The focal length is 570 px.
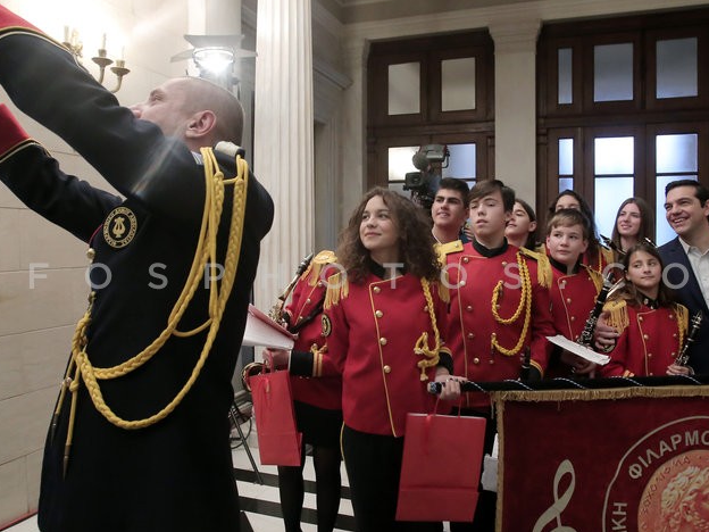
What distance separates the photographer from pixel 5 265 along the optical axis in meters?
2.76

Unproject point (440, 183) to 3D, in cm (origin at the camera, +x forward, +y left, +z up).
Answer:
(286, -44, 42)

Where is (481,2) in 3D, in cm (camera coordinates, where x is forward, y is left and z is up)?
(614, -138, 285)

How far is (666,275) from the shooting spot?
2.48 m

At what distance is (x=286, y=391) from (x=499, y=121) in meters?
4.88

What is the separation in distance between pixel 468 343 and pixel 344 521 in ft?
3.80

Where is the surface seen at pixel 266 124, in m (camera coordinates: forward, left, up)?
(4.02, 0.60, 0.98)

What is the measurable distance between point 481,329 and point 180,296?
1573 millimetres

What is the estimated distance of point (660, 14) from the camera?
567 centimetres

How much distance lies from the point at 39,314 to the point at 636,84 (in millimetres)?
5729

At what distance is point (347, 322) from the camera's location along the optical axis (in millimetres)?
1839

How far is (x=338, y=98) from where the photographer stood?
21.8 feet

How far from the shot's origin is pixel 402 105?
6.73 meters

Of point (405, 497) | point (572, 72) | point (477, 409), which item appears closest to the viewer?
point (405, 497)

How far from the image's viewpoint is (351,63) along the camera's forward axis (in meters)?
6.68

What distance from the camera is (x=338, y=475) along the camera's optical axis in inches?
91.6

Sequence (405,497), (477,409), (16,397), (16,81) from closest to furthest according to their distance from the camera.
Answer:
1. (16,81)
2. (405,497)
3. (477,409)
4. (16,397)

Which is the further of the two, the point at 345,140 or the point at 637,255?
the point at 345,140

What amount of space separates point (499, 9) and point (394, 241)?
522 centimetres

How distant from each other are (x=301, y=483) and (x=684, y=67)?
572cm

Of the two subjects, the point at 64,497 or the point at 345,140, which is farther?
the point at 345,140

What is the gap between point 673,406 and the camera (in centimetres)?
159

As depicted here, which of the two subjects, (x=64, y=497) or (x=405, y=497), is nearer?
(x=64, y=497)
